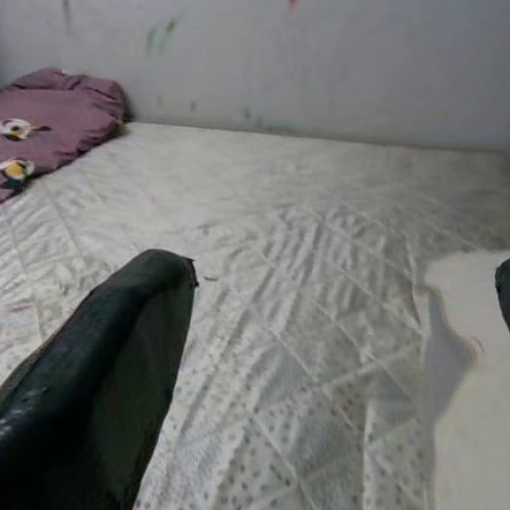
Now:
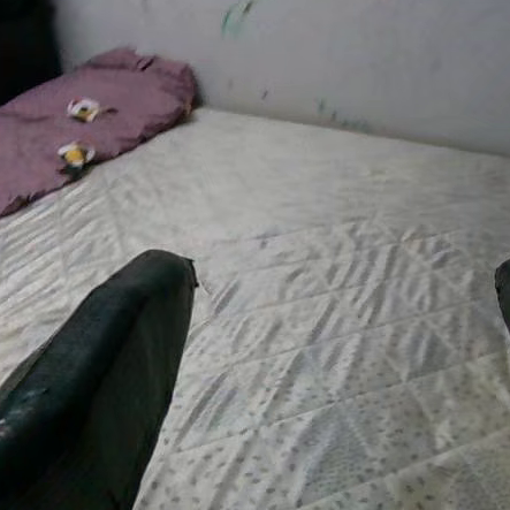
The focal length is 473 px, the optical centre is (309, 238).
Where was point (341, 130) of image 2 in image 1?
[266, 134]
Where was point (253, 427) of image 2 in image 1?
[213, 365]
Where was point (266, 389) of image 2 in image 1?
[221, 338]
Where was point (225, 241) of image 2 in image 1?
[170, 232]
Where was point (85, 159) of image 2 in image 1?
[26, 173]
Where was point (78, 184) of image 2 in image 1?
[22, 196]
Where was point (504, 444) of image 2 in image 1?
[412, 354]
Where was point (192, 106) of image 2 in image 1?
[124, 120]
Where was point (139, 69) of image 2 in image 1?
[68, 88]
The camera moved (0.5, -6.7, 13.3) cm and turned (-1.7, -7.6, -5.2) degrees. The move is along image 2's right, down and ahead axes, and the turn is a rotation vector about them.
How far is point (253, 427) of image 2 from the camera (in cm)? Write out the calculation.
Match in image 1: (213, 365)
Lens distortion: small
With the camera's turn undone = (213, 365) rotated by (1.7, 7.6, 5.2) degrees = (267, 342)
Shift in y = 342 − 427 = -85 px
Pixels from centre = 342 − 238 = 104 px
Depth = (focal length × move down − pixels from centre × move ahead) / shift = (473 × (-6.7) − 104 × 13.3) / (-85) = (-3169.1 − 1383.2) / (-85) = -4552.3 / (-85) = 53.6 cm
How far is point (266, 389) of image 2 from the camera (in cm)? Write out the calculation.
Match in image 1: (221, 338)
Lens distortion: small
With the camera's turn undone = (221, 338) rotated by (1.7, 7.6, 5.2) degrees = (277, 317)
Shift in y = 317 − 389 = -72 px
Pixels from centre = 317 − 238 = 79 px
Depth = (focal length × move down − pixels from centre × move ahead) / shift = (473 × (-6.7) − 79 × 13.3) / (-72) = (-3169.1 − 1050.7) / (-72) = -4219.8 / (-72) = 58.6 cm
